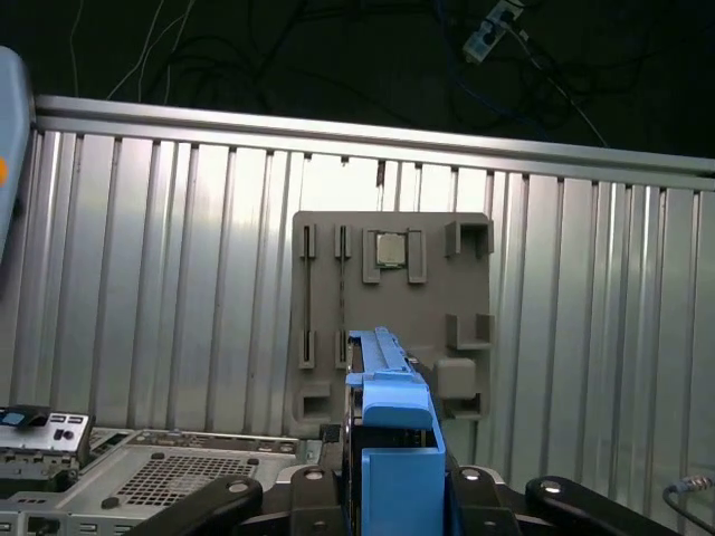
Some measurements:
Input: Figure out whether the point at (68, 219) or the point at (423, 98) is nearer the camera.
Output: Of the point at (423, 98) and the point at (68, 219), the one in front from the camera's view is the point at (68, 219).
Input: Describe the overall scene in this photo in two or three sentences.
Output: A gripper at the bottom of the view holds a part with a bright blue plastic piece on it. Behind it, a grey fixture with several slots and brackets is mounted on a ribbed metal wall, and metal computer-like equipment sits at the lower left. Above the wall the background is dark, with some loose cables hanging.
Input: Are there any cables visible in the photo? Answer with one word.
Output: Yes
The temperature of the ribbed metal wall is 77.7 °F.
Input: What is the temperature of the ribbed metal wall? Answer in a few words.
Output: 77.7 °F
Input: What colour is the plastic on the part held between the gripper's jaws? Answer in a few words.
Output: Bright blue
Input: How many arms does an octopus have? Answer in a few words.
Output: Eight arms
